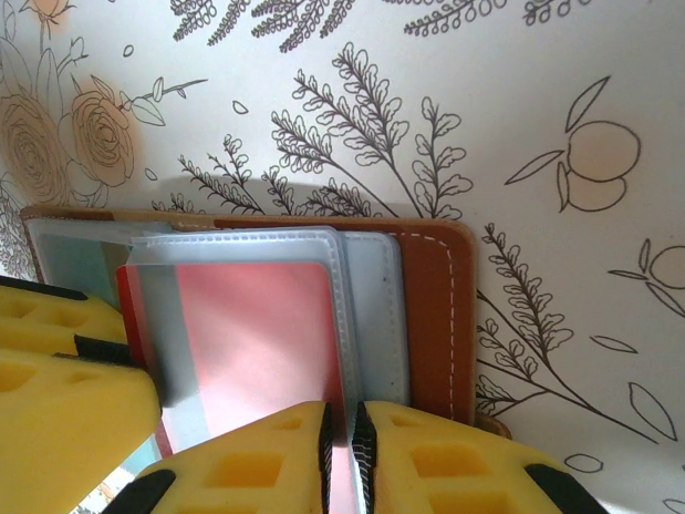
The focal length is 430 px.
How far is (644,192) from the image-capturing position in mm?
61

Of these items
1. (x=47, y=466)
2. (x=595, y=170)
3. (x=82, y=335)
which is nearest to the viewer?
(x=595, y=170)

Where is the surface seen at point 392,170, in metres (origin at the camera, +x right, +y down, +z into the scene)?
(0.009, -0.016, 0.080)

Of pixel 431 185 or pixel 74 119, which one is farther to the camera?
pixel 74 119

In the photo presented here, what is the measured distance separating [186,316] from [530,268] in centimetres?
7.3

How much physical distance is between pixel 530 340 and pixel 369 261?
3.2cm

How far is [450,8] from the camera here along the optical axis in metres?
0.066

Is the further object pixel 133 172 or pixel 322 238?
pixel 133 172

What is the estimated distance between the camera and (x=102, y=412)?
91 mm

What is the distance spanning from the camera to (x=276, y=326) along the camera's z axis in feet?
0.296

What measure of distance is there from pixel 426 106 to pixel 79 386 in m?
0.088

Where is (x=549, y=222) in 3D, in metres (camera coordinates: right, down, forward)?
(0.033, -0.006, 0.069)

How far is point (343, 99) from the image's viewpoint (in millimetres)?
80

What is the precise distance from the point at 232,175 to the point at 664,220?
0.271 feet

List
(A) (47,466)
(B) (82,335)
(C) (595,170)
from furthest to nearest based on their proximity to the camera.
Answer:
(B) (82,335) → (A) (47,466) → (C) (595,170)

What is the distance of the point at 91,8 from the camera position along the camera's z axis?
4.11 inches

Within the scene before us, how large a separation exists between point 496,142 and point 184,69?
2.76 inches

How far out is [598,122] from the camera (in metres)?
0.061

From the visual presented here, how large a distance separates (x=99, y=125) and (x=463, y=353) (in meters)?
0.111

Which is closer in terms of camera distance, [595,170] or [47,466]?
[595,170]

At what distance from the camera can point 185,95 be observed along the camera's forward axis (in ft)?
0.324

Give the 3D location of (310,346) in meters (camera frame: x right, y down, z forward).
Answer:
(-0.007, 0.018, 0.089)

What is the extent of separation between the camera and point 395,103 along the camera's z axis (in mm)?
75
